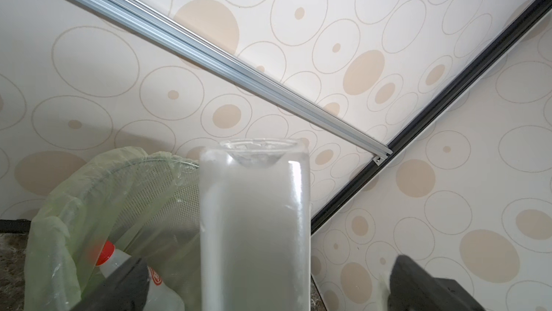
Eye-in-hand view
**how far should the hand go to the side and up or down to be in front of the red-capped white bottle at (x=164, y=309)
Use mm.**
Left 169 mm; down 343 mm

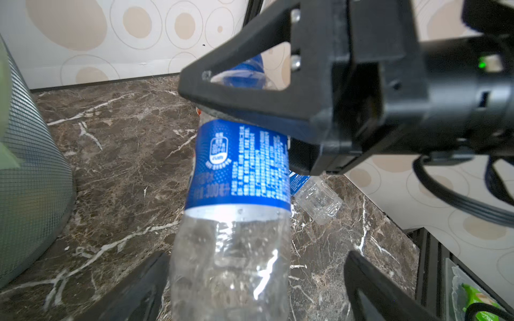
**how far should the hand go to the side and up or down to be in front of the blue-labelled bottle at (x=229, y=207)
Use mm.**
Left 10 mm; up 38 mm

